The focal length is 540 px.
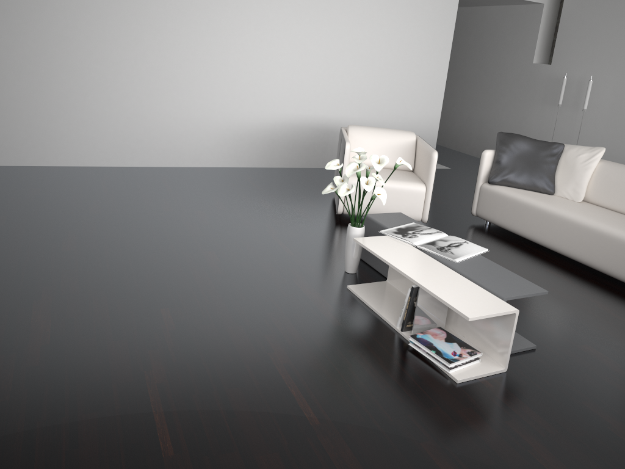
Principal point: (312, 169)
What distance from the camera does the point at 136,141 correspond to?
543 centimetres

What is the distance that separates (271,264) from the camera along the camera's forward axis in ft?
11.2

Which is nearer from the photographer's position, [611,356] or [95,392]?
[95,392]

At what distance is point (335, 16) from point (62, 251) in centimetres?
393

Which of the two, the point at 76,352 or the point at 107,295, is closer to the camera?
the point at 76,352

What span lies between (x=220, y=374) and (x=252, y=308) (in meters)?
0.60

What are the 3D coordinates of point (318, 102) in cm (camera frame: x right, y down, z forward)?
(7, -77, 615)

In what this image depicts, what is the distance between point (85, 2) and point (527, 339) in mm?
4557

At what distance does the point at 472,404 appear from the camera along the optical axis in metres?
2.21

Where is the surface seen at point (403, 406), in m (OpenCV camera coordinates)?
(0.37, 0.95, 2.15)

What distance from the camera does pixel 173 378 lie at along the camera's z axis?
2173 millimetres

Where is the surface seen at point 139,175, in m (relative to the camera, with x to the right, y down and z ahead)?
(-1.66, 0.05, 5.17)

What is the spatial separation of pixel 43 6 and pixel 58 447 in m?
4.18

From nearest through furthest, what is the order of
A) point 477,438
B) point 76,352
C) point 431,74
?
1. point 477,438
2. point 76,352
3. point 431,74

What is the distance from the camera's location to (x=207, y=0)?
5379 mm

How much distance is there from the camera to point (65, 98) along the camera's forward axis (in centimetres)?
507

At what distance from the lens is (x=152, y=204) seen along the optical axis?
4.35 m

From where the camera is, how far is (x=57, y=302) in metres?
2.66

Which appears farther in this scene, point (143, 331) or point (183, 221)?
point (183, 221)

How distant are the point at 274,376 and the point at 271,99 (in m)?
4.01

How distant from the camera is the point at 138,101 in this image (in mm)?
5344

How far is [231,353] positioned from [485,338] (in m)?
1.21

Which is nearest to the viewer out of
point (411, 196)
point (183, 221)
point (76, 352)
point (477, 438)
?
point (477, 438)
